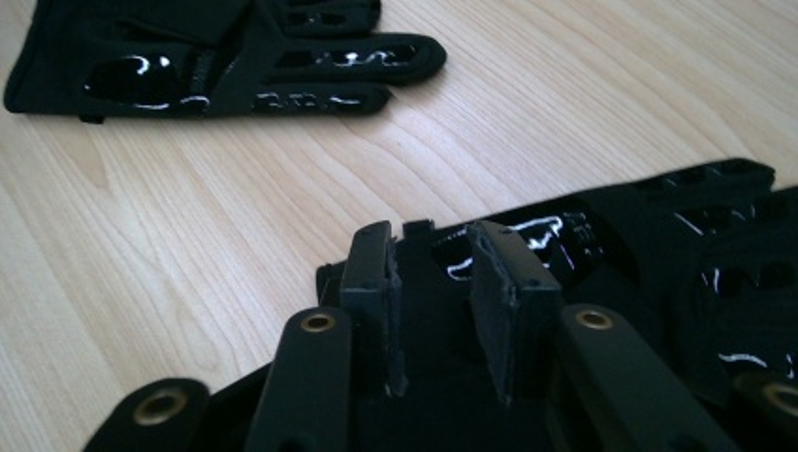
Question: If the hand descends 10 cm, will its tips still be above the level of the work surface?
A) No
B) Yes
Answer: A

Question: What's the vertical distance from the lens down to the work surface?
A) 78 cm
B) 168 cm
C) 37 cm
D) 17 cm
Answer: D

